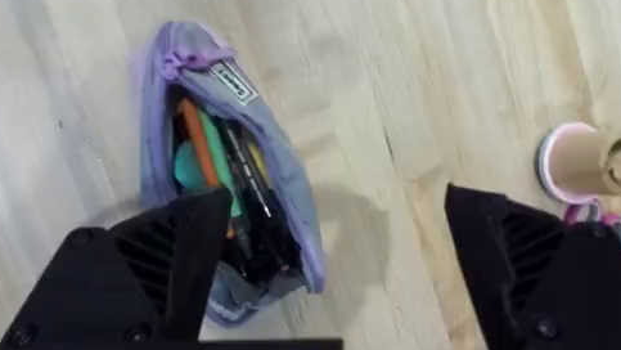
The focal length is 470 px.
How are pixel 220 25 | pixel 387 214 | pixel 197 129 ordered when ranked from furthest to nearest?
pixel 387 214, pixel 220 25, pixel 197 129

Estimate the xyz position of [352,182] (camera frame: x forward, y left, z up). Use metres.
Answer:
(0.411, -0.037, -0.006)

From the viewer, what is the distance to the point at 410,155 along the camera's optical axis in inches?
16.64

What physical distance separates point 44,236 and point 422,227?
306 millimetres

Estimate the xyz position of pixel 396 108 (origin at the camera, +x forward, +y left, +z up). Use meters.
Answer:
(0.419, -0.078, 0.060)

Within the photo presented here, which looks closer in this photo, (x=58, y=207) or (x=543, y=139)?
(x=58, y=207)

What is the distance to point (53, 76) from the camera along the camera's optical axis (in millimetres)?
359

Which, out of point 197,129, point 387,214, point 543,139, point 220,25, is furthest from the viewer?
point 543,139

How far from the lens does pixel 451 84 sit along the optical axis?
16.95 inches

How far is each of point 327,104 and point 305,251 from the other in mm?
146

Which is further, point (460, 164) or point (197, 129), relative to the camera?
point (460, 164)

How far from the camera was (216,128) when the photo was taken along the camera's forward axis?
1.148ft

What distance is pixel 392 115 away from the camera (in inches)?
16.46

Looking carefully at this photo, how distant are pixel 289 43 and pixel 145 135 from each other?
0.505 feet

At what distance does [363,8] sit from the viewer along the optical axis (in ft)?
1.347

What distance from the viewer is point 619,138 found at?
0.390 m

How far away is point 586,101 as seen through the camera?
1.525 feet

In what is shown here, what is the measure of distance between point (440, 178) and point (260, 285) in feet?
0.622

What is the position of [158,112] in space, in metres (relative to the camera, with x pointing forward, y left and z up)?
(0.293, 0.092, 0.038)

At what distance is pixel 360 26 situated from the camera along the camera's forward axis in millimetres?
410

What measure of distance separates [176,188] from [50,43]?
0.479 ft

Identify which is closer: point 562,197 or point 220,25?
point 220,25

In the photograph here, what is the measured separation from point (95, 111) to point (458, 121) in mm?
308
